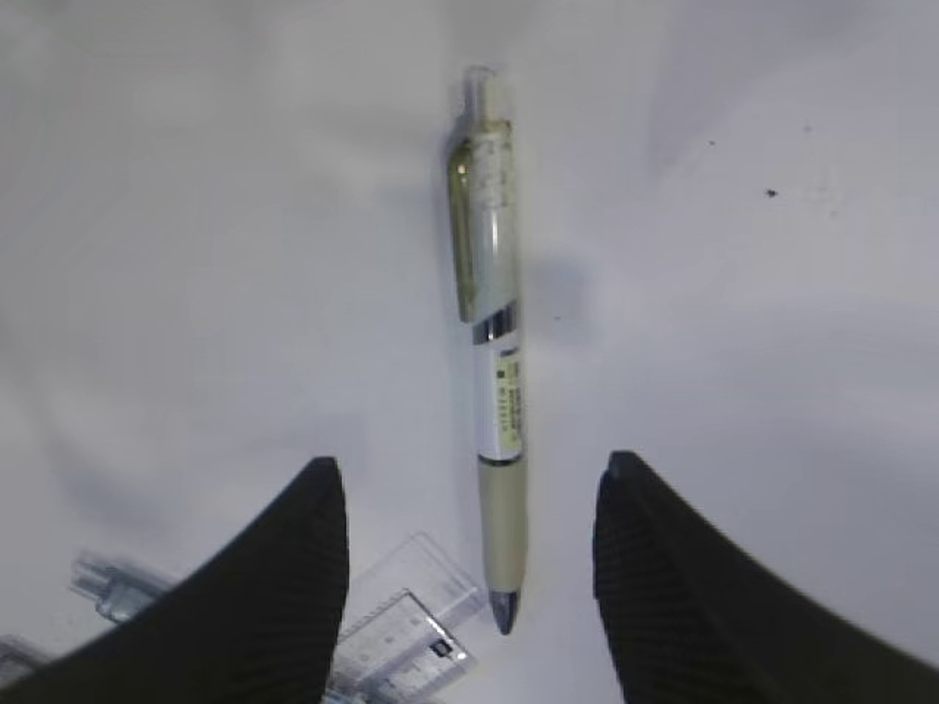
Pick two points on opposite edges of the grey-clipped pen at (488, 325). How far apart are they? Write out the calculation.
Physical size: about 15.0 cm
Endpoints: (475, 69), (505, 635)
Size in pixels = sqrt((505 - 475)^2 + (635 - 69)^2) = 567 px
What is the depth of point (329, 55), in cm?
16.9
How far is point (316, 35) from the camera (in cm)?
16.8
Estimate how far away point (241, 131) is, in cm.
17.6
